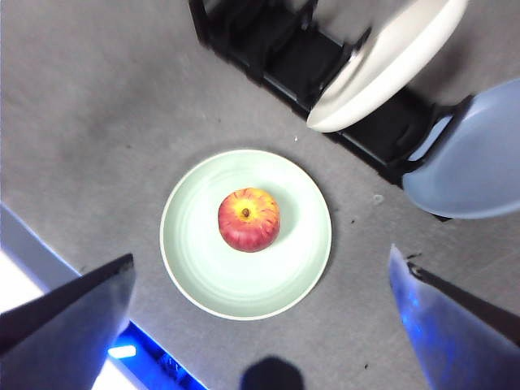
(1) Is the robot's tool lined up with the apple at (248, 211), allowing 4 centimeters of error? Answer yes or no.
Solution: No.
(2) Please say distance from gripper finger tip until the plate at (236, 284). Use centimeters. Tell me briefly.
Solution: Roughly 30.8 centimeters.
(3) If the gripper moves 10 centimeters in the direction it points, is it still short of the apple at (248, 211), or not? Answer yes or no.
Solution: Yes.
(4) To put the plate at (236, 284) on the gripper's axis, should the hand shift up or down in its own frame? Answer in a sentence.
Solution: The gripper should go down.
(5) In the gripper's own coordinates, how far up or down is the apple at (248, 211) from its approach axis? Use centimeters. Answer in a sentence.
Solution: You'd move 8.5 centimeters down.
